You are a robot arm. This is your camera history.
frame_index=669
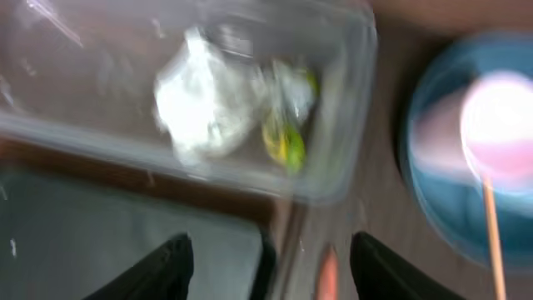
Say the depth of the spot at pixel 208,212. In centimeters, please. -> 25.9
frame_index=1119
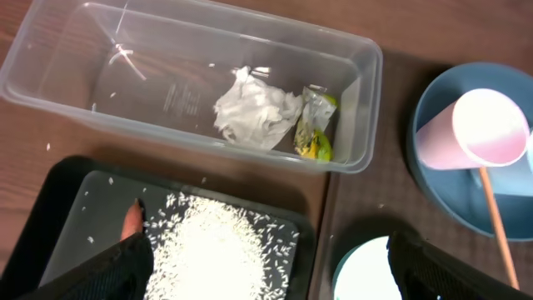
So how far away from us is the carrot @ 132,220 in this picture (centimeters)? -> 27.9
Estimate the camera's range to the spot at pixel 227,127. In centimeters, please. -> 26.3
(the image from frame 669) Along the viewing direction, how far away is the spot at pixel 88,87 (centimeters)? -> 25.2
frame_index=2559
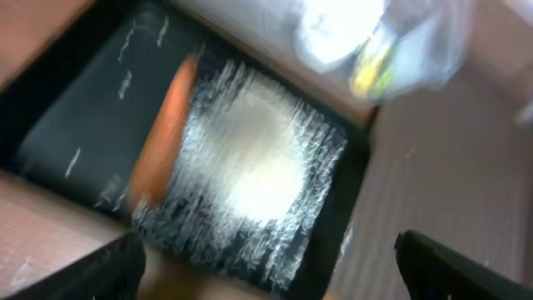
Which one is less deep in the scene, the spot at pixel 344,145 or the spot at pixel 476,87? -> spot at pixel 344,145
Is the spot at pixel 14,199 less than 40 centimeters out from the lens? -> Yep
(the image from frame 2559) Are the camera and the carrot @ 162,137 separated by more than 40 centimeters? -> Nope
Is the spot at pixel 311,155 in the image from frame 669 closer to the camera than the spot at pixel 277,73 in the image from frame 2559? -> Yep
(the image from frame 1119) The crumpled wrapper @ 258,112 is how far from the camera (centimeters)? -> 25.2
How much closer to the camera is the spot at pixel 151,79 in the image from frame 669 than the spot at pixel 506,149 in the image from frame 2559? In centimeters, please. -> 14.4
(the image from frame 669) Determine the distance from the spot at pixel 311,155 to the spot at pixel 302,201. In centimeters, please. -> 5.1
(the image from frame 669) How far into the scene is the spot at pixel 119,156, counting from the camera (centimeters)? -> 25.3
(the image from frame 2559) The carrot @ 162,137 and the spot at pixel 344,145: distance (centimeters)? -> 18.6
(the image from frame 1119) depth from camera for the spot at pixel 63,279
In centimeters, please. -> 6.2
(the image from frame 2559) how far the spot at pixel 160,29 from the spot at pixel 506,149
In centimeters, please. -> 49.4
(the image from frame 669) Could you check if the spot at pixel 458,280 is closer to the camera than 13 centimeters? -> Nope
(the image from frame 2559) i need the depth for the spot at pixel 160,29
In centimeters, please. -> 25.2
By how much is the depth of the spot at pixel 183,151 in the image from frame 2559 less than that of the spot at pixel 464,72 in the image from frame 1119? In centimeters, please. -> 8.8
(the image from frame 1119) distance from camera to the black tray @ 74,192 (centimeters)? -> 29.2
